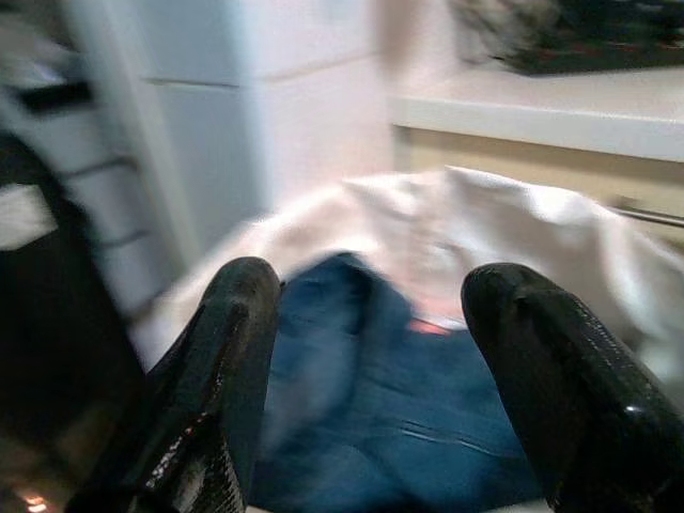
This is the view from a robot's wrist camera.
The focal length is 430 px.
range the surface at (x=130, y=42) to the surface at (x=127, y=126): 7.9 centimeters.
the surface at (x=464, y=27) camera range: 58.8 centimeters.
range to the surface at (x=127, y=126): 40.6 centimeters.
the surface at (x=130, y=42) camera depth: 35.7 centimeters.
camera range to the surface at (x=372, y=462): 25.1 centimeters.
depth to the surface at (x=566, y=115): 40.9 centimeters.
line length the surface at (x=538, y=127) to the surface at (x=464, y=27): 24.6 centimeters.
